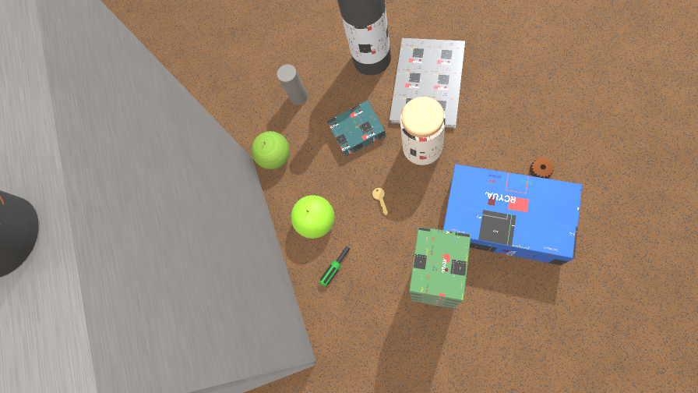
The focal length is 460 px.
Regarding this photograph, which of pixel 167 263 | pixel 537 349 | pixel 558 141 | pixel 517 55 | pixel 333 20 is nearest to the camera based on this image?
pixel 167 263

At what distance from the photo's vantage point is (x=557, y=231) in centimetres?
69.3

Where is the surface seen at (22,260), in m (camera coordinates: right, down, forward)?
(-0.200, 0.039, 0.279)

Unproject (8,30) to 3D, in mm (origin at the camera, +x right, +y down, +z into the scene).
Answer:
(-257, -126, 345)

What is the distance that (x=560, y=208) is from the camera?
0.702 meters

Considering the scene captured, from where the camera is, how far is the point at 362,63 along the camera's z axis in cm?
86.6

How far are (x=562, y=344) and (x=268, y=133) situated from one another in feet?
1.972

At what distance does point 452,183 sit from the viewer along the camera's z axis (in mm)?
739

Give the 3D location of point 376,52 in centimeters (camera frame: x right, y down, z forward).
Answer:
(5.0, -26.2, 83.3)

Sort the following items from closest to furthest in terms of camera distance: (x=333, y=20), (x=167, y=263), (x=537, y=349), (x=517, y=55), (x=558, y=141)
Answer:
(x=167, y=263)
(x=537, y=349)
(x=558, y=141)
(x=517, y=55)
(x=333, y=20)

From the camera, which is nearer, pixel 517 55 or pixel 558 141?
pixel 558 141

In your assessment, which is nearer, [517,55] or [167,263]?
[167,263]

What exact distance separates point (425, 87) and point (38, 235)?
27.76 inches

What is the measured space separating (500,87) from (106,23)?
65.7cm

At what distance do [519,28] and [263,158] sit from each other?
21.58 inches

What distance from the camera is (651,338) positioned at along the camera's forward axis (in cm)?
69.6

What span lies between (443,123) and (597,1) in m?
0.438

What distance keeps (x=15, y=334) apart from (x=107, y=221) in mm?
89

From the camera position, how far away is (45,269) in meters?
0.282

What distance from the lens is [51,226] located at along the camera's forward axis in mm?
291

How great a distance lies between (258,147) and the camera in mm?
821

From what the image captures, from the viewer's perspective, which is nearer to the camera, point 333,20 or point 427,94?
point 427,94

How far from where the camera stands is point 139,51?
52.0 cm
